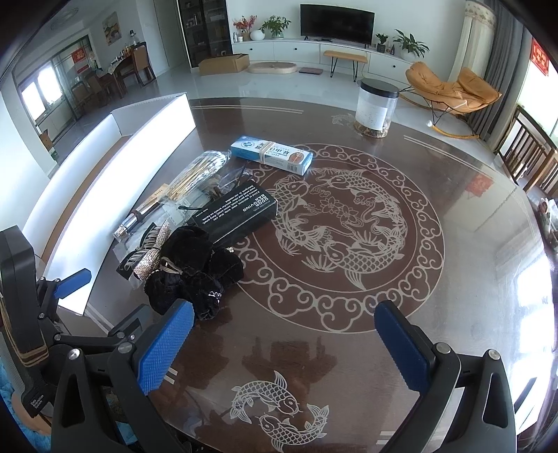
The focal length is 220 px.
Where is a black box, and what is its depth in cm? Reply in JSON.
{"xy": [247, 208], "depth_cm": 27.5}
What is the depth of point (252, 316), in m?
0.241
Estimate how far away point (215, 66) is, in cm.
202.1
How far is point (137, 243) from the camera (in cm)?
27.8
